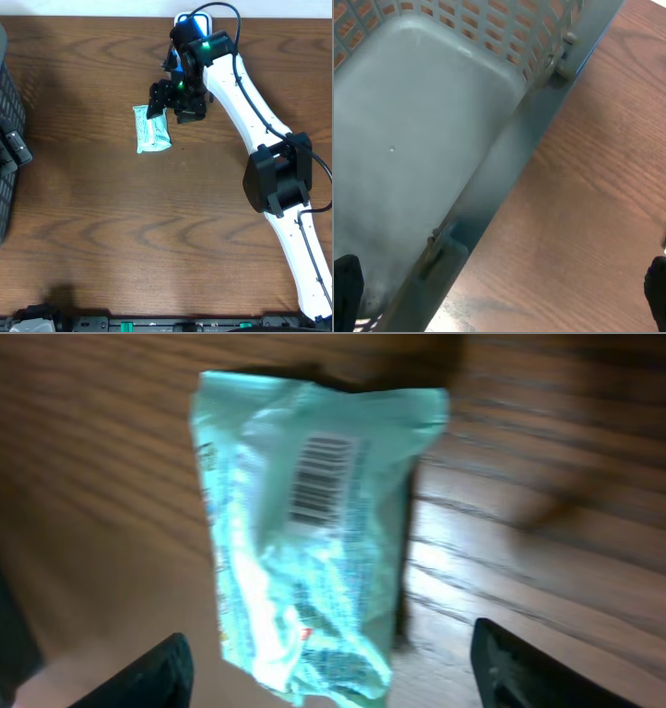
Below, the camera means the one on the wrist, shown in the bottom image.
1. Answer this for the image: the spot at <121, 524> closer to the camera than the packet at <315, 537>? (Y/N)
N.
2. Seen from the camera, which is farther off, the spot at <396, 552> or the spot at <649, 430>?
spot at <396, 552>
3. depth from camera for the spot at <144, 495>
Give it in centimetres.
17.5
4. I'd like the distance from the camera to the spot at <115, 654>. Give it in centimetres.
27.8
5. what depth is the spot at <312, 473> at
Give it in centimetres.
9.7
